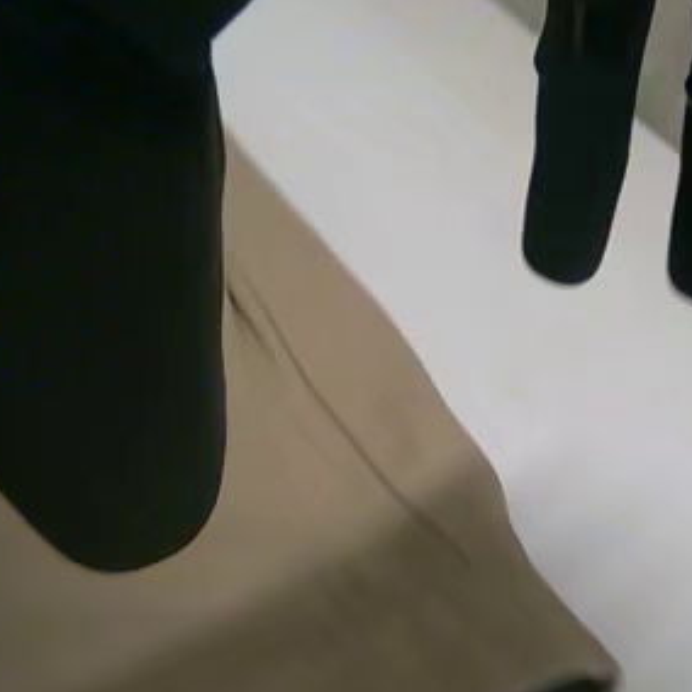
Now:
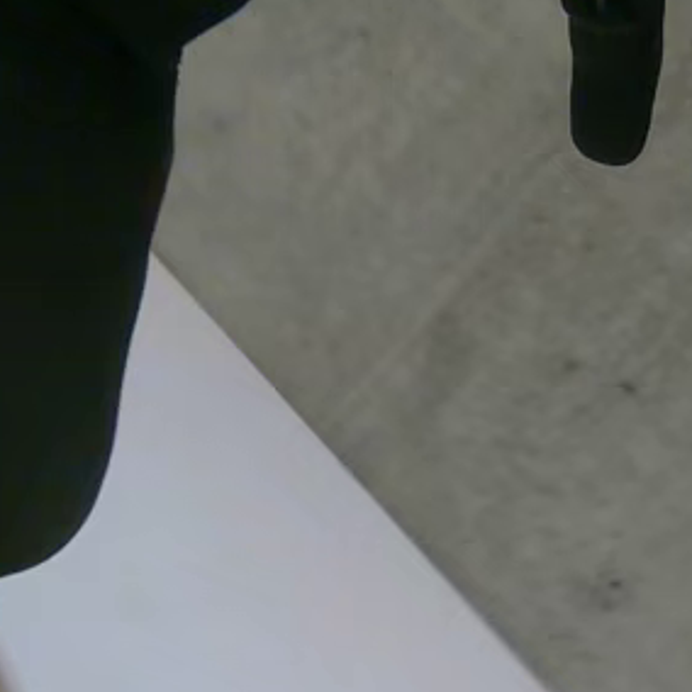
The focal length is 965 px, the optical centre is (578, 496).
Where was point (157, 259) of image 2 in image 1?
out of view
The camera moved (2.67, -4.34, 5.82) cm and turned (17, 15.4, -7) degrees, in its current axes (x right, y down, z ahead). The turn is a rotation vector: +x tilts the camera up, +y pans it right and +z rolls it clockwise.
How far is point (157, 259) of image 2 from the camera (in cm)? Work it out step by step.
Same point in image 1: out of view, so can't triangulate
Depth ≈ 67.2 cm
